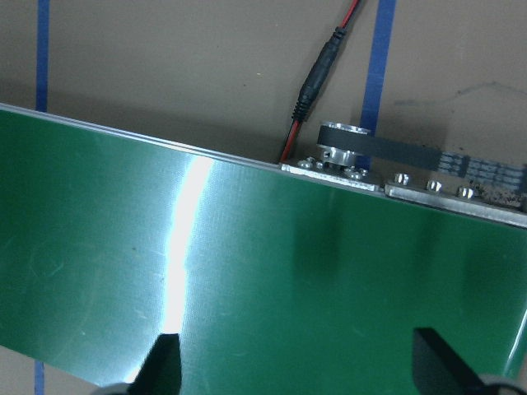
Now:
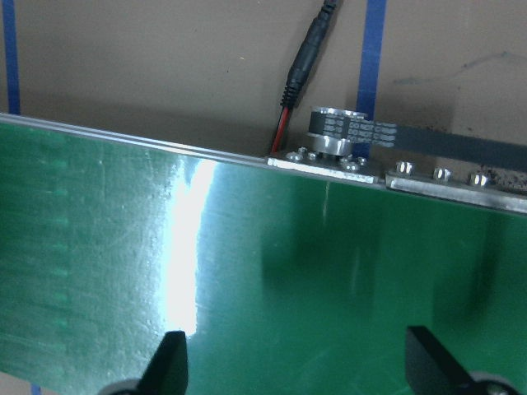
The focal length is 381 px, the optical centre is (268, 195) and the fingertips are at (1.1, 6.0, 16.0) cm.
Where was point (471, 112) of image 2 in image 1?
[463, 133]
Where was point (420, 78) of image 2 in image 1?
[418, 101]
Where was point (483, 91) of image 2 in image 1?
[474, 116]
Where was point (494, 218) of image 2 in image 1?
[478, 226]
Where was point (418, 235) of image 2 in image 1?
[412, 238]
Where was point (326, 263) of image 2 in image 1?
[327, 261]
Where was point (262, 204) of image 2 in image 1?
[274, 205]
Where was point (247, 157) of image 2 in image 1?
[262, 163]
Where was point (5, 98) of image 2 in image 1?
[33, 96]
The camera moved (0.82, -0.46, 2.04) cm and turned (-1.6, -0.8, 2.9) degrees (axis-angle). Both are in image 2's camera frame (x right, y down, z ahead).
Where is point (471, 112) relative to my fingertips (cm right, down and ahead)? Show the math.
Same point in image 1: (463, 133)
Lens distortion: small
Corrected for the turn = (463, 133) rotated by (1.6, 0.8, -2.9) degrees = (467, 111)
Disparity in x = 467 - 471 = -4 px, too small to triangulate
Estimated depth: about 20.2 cm
Right of the camera = (x - centre x) * depth / focal length = (471 - 268) * 20.2 / 381 = 10.8 cm
Down from the camera = (y - centre y) * depth / focal length = (112 - 195) * 20.2 / 381 = -4.4 cm
From the fingertips = (right, down, depth) - fingertips = (10.8, -4.4, 20.2) - (1.1, 6.0, 16.0) = (9.7, -10.4, 4.2) cm
Between the fingers? no
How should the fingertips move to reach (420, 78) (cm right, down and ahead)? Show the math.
Same point in image 1: (418, 101)
Lens distortion: small
Corrected for the turn = (418, 101) rotated by (1.6, 0.8, -2.9) degrees = (420, 81)
Disparity in y = 81 - 78 = 3 px, too small to triangulate
Estimated depth: about 20.5 cm
Right of the camera = (x - centre x) * depth / focal length = (420 - 268) * 20.5 / 381 = 8.2 cm
Down from the camera = (y - centre y) * depth / focal length = (78 - 195) * 20.5 / 381 = -6.3 cm
From the fingertips = (right, down, depth) - fingertips = (8.2, -6.3, 20.5) - (1.1, 6.0, 16.0) = (7.1, -12.3, 4.5) cm
Between the fingers? no
